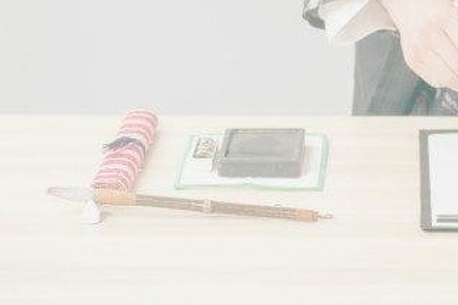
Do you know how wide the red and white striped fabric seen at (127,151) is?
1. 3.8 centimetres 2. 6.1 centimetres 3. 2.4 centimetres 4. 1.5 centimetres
1
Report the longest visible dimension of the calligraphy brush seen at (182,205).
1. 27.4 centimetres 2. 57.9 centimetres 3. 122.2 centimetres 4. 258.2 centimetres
1
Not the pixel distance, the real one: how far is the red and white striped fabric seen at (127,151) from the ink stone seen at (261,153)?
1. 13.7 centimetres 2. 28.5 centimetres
1
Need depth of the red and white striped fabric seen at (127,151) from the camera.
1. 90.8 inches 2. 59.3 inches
1
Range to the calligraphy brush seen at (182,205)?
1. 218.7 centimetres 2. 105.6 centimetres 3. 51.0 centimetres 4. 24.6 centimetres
1
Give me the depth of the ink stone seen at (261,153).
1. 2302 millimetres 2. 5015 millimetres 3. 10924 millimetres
1
